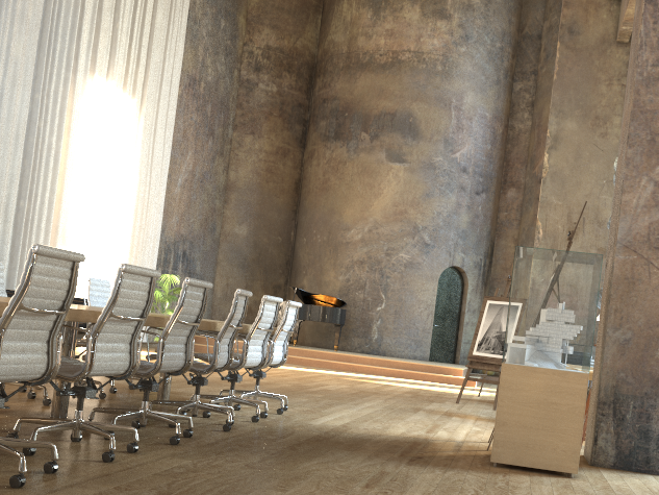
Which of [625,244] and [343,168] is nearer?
[625,244]

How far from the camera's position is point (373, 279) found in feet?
69.1

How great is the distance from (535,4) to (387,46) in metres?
4.20

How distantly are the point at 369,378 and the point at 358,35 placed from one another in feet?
30.4

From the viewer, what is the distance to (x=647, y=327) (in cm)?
699

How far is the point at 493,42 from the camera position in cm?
2206

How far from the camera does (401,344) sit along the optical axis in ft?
68.5

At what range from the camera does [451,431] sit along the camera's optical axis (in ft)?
27.4

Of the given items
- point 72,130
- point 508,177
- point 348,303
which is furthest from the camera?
point 508,177

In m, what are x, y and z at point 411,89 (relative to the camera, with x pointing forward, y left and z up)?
(21.41, -1.91, 3.64)

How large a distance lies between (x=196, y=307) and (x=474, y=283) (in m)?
16.5

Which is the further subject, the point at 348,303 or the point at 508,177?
the point at 508,177

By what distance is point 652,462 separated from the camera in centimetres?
687

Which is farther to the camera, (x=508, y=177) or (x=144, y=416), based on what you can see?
(x=508, y=177)

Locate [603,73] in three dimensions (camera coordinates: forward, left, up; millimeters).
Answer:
(14153, -4201, 2656)

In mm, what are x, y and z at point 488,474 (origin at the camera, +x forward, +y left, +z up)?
(5811, -1032, -1468)

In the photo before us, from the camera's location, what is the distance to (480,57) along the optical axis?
21818 millimetres

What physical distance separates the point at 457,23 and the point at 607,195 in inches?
352

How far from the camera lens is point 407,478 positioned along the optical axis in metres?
5.25

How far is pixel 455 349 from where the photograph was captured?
2161 cm

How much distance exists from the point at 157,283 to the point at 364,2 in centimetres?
851

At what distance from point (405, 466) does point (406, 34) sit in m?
17.1

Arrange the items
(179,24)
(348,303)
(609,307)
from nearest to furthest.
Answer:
1. (609,307)
2. (179,24)
3. (348,303)
